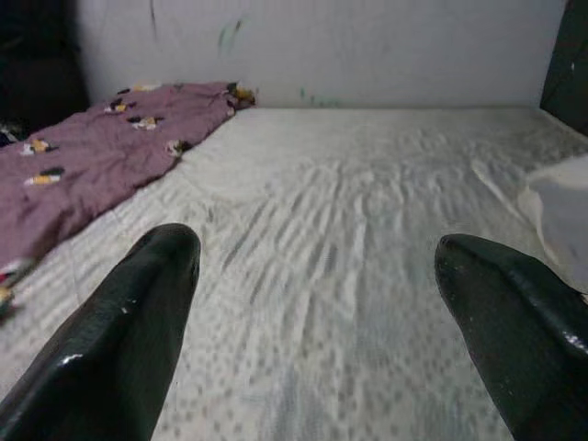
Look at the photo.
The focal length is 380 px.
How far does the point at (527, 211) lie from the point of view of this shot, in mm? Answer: 644 mm, roughly.
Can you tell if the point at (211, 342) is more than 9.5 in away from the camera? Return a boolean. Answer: True
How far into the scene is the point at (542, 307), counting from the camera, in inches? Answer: I'd estimate 2.5 in.
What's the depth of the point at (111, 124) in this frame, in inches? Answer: Maybe 49.3 in.
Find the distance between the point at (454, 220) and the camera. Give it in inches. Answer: That's 26.3 in.
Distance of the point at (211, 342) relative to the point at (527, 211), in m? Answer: Roughly 0.564 m.
